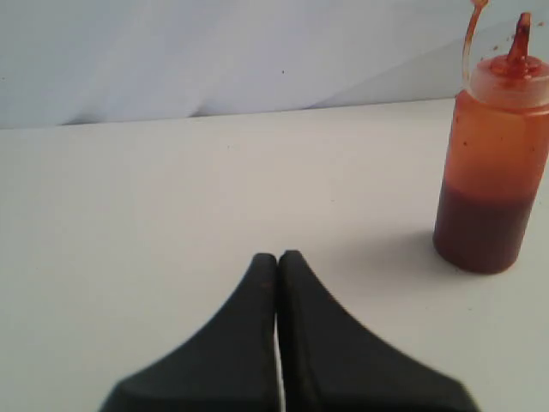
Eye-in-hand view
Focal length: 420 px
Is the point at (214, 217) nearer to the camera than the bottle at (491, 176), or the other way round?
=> bottle at (491, 176)
